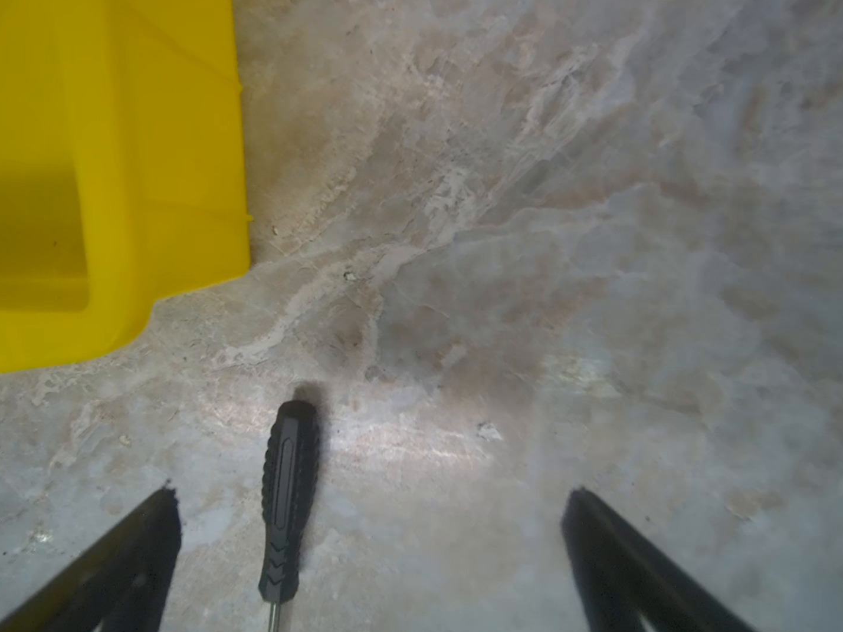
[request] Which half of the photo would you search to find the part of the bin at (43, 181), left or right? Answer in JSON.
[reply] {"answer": "left"}
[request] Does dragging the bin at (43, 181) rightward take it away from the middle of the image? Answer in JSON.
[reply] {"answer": "no"}
